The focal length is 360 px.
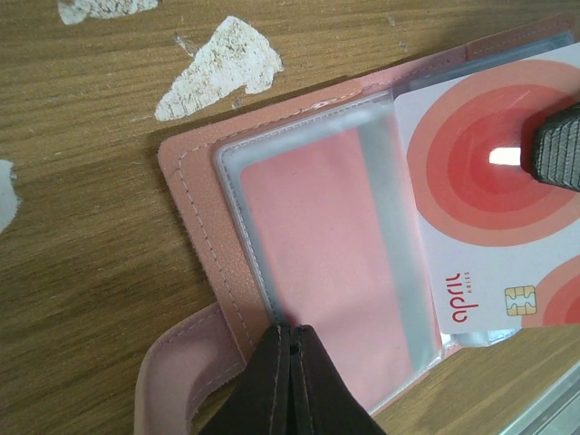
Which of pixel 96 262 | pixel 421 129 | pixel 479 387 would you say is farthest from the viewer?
pixel 479 387

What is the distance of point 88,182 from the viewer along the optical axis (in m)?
0.08

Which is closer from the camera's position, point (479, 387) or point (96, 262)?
point (96, 262)

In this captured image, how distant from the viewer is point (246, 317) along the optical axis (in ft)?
0.30

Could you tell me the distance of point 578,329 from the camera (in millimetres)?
177

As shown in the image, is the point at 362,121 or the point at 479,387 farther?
the point at 479,387

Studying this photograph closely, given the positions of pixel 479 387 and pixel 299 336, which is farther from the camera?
pixel 479 387

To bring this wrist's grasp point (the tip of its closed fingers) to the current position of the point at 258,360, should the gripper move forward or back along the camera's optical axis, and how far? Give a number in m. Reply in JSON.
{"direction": "back", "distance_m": 0.022}

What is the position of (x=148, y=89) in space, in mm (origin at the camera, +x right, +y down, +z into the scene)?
(-31, -29, 79)

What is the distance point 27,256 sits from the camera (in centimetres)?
7.3

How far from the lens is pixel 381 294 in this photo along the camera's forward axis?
0.355 feet

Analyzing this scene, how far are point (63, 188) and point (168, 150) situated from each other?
0.02 m

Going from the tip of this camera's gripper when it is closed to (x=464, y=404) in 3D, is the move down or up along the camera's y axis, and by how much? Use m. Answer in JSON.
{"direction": "down", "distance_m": 0.041}

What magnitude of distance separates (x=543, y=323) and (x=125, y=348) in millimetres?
123

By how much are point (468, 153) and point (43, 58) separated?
4.09 inches

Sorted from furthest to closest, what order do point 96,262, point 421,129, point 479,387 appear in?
point 479,387, point 421,129, point 96,262

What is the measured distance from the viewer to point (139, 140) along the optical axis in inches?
3.11

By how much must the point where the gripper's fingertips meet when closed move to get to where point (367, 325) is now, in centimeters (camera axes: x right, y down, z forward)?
(2.3, -0.2, 1.2)

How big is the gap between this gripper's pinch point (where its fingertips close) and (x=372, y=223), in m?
0.04

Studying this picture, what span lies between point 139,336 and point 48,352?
18 mm

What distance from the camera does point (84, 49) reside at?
0.07 metres

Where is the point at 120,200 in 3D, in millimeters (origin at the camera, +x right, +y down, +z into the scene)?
(-38, -5, 79)

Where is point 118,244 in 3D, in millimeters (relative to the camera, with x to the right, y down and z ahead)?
(-39, 5, 80)

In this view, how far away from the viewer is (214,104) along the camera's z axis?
8.5 cm

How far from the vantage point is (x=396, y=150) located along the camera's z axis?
0.10 m

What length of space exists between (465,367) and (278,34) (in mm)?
139

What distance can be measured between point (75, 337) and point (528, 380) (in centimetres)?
18.7
